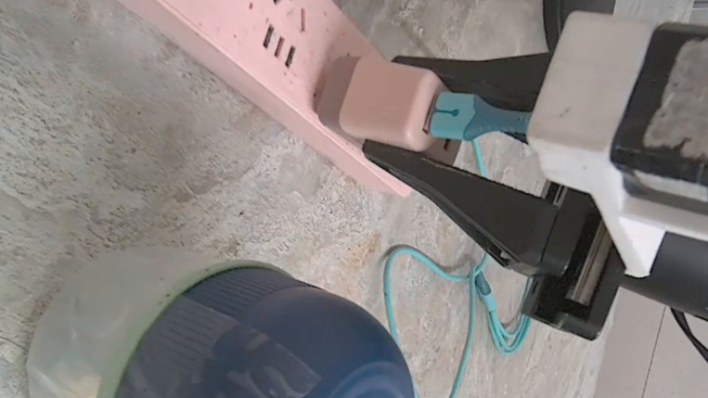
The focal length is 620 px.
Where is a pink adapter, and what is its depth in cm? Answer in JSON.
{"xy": [377, 101], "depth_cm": 25.2}
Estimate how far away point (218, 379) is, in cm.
15.1
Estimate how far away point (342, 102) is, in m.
0.26
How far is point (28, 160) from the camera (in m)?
0.19
